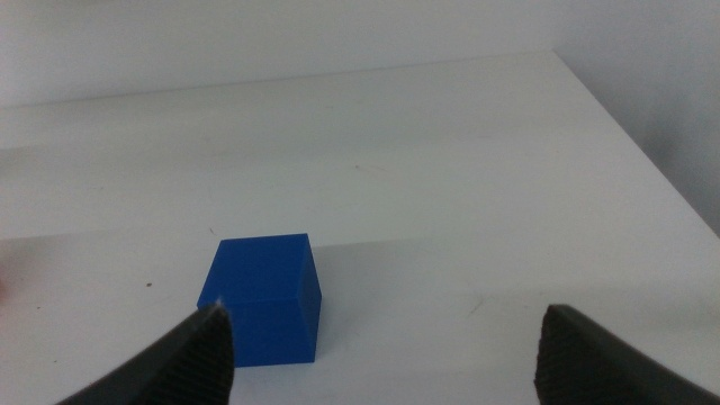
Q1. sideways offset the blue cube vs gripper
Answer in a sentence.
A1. In the left-right direction, the blue cube is displaced from the claw by 2.2 inches left.

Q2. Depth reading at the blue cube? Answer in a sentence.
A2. The camera is separated from the blue cube by 10.2 inches.

